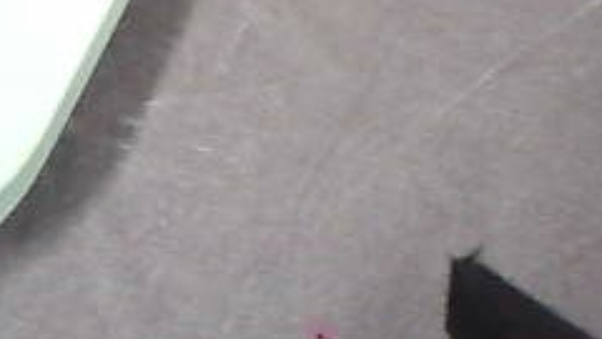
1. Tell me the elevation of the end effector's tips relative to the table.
22.4 centimeters
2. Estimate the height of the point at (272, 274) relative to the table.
0.0 centimeters
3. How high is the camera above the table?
34.1 centimeters
